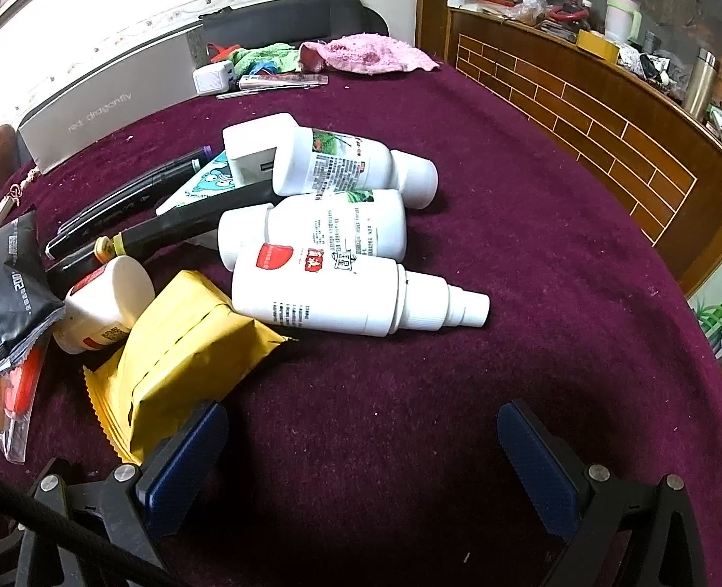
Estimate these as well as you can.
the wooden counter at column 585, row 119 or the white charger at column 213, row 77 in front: The white charger.
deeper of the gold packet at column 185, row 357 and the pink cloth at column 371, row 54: The pink cloth.
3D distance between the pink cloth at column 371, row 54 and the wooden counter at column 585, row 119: 60.4 cm.
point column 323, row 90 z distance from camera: 29.3 cm.
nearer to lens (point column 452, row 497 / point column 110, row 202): Point column 452, row 497.
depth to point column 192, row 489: 7.0 cm.
